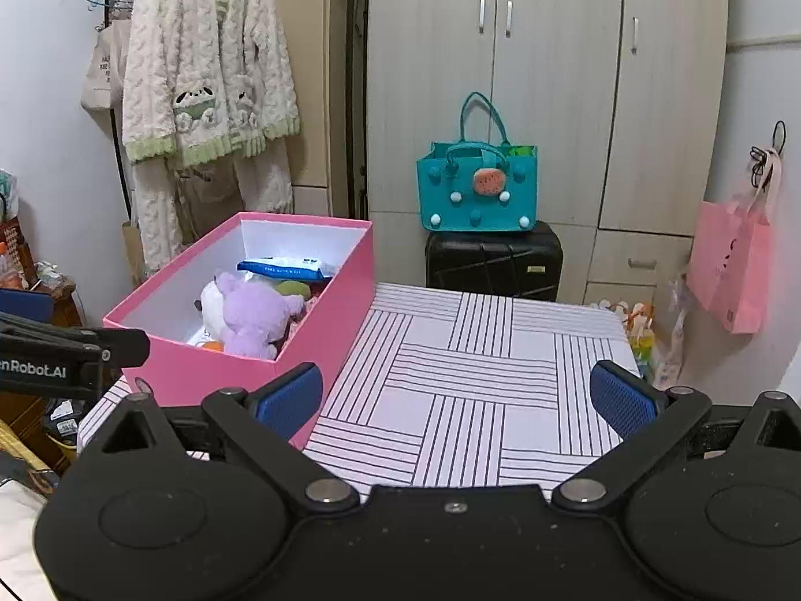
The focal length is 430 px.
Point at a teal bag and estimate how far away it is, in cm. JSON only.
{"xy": [473, 185], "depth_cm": 105.2}
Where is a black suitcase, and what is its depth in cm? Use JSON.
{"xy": [514, 263], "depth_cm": 108.8}
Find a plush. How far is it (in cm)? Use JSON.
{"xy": [258, 313], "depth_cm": 41.3}
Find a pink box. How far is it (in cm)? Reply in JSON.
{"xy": [181, 373], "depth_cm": 30.7}
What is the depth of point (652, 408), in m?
0.091
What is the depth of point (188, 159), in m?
0.903
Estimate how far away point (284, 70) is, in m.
1.101
